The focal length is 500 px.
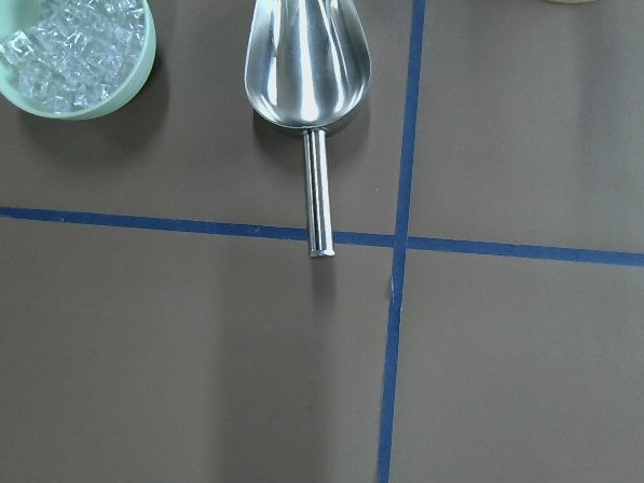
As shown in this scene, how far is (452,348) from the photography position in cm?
39.3

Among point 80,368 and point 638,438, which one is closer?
point 638,438

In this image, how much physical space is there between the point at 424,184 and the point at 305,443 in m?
0.229

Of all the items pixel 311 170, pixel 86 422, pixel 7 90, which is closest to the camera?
pixel 311 170

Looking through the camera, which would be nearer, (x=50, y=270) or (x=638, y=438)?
(x=638, y=438)

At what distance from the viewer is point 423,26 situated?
0.410 metres

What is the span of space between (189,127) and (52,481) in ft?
1.040

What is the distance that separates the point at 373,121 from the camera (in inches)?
16.11

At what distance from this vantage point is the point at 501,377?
15.27 inches

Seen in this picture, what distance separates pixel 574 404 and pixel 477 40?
0.981 feet

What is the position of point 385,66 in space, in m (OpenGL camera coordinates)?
(0.053, 0.145, -0.411)

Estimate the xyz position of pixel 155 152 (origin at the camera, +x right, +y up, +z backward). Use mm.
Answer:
(-141, 76, -426)

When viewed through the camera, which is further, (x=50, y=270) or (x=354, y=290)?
(x=50, y=270)

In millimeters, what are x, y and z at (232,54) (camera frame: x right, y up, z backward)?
(-76, 159, -424)

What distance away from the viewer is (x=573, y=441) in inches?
14.97

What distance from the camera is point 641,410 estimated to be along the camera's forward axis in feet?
1.236

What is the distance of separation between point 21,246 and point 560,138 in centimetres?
45.9

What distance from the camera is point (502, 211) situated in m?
0.395

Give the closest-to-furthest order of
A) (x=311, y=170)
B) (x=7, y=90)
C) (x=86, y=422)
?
(x=311, y=170) < (x=7, y=90) < (x=86, y=422)

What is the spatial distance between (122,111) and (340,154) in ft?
0.631

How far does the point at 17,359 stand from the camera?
0.427 meters

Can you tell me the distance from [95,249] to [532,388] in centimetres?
37.3

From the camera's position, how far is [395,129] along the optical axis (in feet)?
1.335
